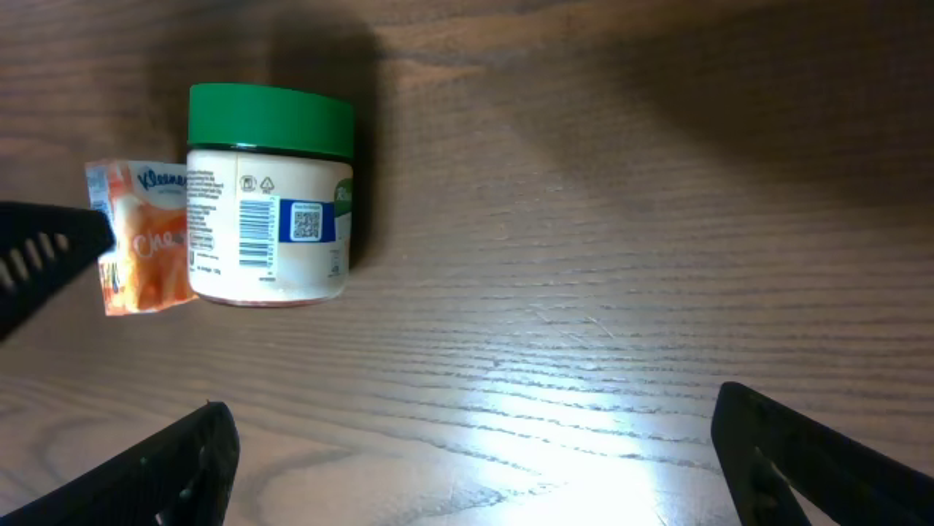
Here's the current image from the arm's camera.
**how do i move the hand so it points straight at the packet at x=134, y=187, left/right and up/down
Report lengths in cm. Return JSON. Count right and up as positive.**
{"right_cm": -15, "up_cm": 1}

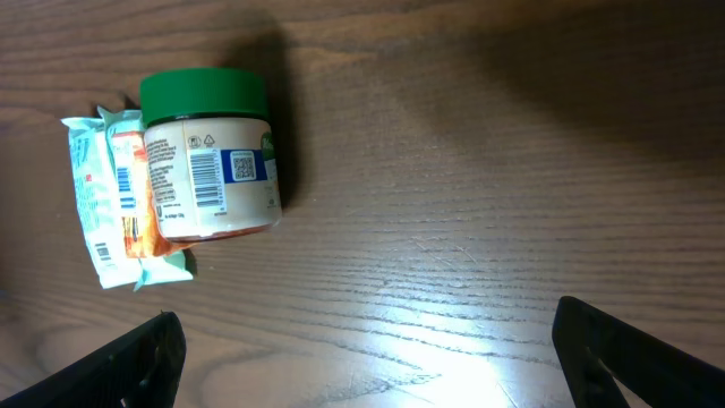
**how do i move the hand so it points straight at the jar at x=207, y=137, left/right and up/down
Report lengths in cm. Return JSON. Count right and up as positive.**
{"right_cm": -7, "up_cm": 3}

